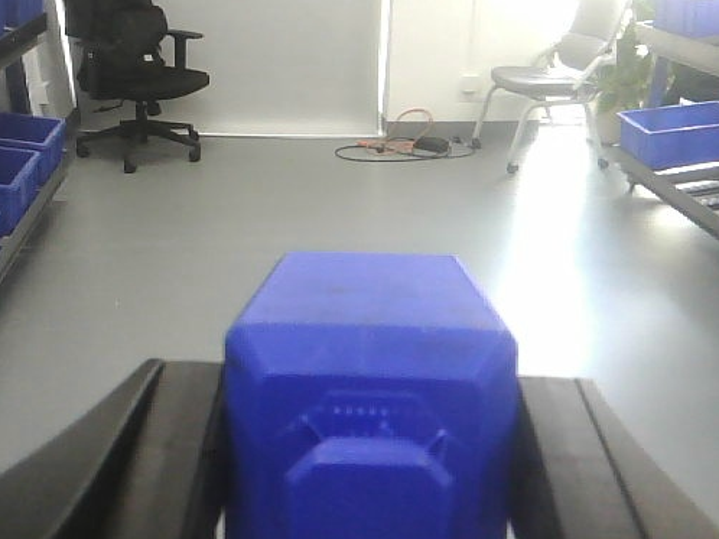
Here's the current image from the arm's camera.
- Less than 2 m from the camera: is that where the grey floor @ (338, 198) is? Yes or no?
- no
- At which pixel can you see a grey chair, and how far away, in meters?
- (553, 65), 3.82 m
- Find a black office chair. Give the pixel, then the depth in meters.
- (129, 52), 3.33 m
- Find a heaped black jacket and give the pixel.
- I can't answer that: there isn't a heaped black jacket in the photo.
